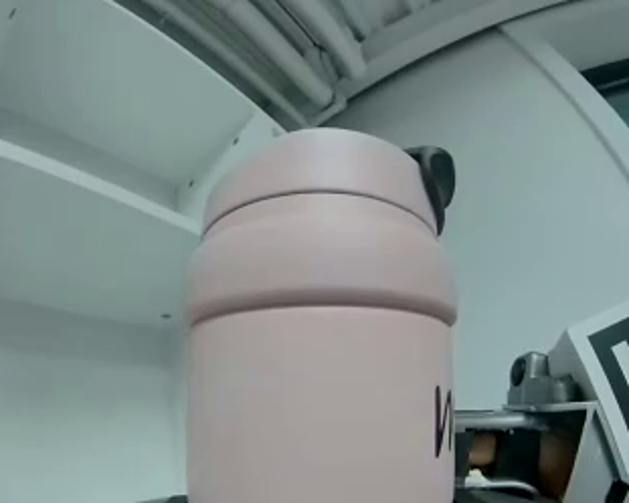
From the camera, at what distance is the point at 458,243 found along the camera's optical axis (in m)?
0.859

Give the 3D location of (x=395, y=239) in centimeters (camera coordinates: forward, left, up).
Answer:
(6.9, -1.8, 0.3)

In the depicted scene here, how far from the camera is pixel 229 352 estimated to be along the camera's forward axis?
2.45 inches

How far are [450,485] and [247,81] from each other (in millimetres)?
1258

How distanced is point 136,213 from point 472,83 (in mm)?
1246

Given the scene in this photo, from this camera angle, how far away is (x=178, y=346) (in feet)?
1.377

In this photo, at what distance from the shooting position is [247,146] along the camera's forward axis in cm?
49.6

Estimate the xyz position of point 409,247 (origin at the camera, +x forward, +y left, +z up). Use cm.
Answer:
(6.9, -2.1, 0.1)

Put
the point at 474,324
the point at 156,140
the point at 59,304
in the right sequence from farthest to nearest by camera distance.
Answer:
1. the point at 474,324
2. the point at 156,140
3. the point at 59,304

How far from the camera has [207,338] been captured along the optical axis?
2.66 inches

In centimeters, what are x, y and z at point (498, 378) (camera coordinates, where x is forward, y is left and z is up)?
(64.4, -46.5, -29.1)

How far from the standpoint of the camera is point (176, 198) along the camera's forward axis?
0.597m

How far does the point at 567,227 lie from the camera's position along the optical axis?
0.697 meters

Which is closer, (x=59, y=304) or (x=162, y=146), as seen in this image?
(x=59, y=304)

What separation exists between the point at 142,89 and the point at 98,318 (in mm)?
345

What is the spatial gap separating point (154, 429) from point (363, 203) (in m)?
0.444

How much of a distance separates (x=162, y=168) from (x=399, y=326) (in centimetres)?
61.5

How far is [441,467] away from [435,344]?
0.099ft

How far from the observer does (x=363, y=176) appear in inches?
3.09

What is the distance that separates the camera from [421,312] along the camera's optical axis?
0.066 m

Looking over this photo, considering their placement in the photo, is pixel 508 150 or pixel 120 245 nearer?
pixel 120 245

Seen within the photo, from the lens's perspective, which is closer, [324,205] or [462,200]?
[324,205]

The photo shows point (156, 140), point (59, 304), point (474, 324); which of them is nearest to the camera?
point (59, 304)
